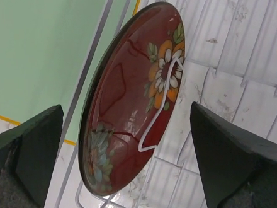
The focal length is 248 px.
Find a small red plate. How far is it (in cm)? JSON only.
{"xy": [134, 99], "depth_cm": 20.5}
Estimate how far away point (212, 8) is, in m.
0.281
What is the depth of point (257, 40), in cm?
26.8
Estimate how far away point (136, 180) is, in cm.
27.9
